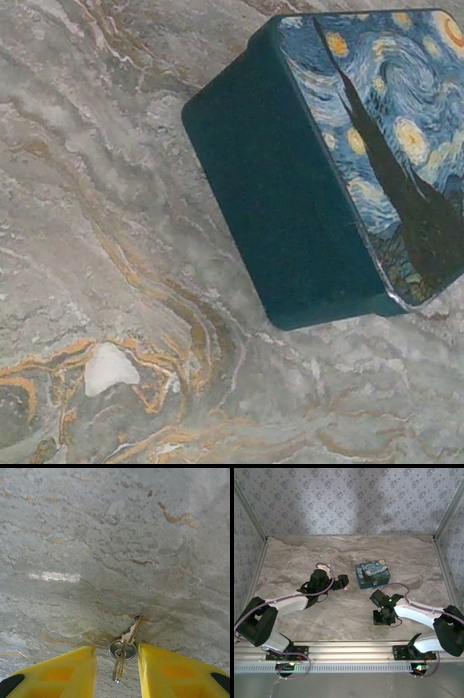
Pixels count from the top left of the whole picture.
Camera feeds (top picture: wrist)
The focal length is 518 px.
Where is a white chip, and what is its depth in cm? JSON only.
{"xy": [112, 368], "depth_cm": 19.3}
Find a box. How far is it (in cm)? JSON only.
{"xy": [380, 161], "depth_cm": 21.3}
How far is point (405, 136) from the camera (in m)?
0.23
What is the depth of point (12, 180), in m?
0.20
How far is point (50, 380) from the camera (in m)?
0.18
